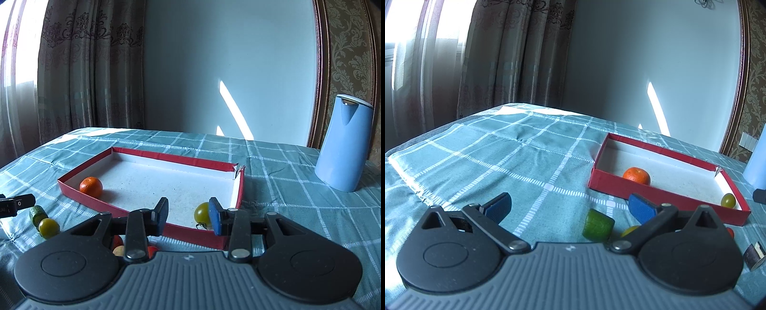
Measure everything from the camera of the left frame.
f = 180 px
sensor-to-red box at [92, 202] distance: 24.8 centimetres
distance camera to pixel [126, 111]: 124.9 centimetres
est. distance the red box at [92, 202] to pixel [153, 32]: 135.4 centimetres
